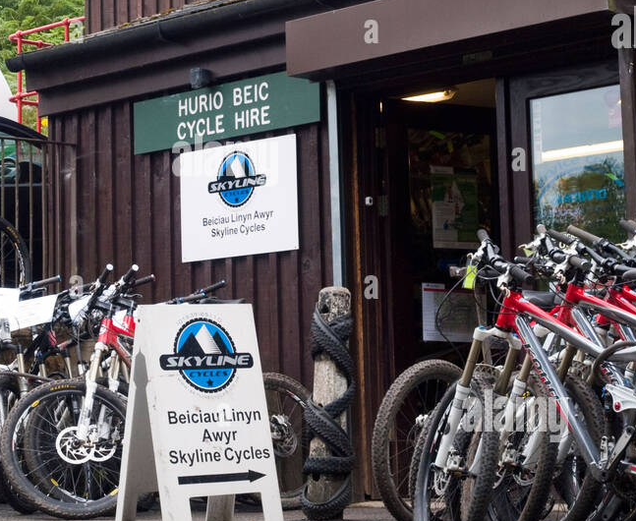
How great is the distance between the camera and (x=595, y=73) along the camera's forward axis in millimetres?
8216

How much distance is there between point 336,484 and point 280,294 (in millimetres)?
1763

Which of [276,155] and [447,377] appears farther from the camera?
[276,155]

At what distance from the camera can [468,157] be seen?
10.3 metres

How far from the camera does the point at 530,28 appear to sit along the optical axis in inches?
310

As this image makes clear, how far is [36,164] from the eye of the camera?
11.7 metres

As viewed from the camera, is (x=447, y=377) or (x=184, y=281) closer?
(x=447, y=377)

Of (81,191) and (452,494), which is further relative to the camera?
(81,191)

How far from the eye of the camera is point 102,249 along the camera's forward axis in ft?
35.4

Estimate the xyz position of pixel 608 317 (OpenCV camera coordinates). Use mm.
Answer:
(1214, 234, 5905)

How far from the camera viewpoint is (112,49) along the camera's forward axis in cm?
1049

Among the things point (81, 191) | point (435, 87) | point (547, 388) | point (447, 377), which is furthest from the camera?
point (81, 191)

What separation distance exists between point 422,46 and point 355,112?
1142 mm

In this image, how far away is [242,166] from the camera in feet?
32.1

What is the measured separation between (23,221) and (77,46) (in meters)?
1.73

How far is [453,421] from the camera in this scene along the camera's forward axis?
238 inches

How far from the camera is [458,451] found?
607cm

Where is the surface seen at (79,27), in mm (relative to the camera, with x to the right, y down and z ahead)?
(-3853, -3770, 22069)

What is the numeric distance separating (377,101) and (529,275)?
354cm

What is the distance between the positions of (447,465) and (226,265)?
4.22 metres

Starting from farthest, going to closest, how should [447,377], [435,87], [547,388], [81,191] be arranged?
[81,191] > [435,87] > [447,377] > [547,388]

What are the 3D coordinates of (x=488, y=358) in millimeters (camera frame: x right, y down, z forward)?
(761, 437, 6309)

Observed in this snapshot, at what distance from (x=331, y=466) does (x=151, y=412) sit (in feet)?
4.79
